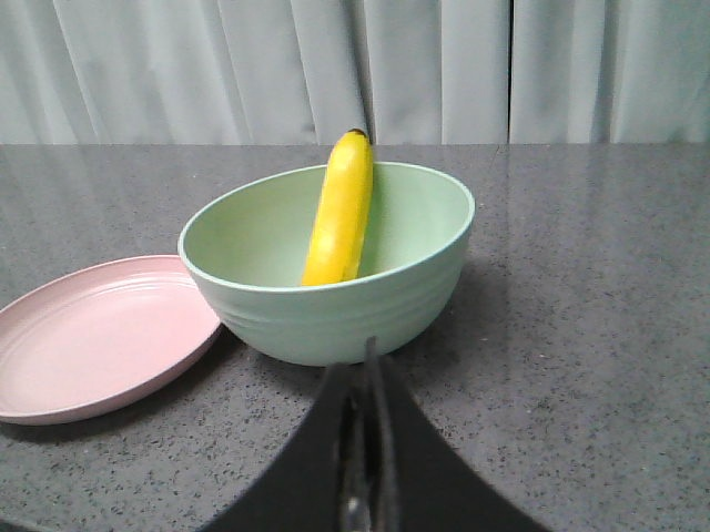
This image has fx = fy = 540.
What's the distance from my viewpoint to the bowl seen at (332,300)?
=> Close to 28.9 centimetres.
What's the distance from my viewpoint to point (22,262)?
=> Close to 59.6 centimetres.
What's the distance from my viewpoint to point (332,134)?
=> Close to 82.7 centimetres.
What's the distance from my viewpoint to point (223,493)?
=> Close to 30.0 centimetres.
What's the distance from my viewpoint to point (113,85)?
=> Close to 91.4 centimetres.
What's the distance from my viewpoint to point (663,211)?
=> Close to 52.4 centimetres.
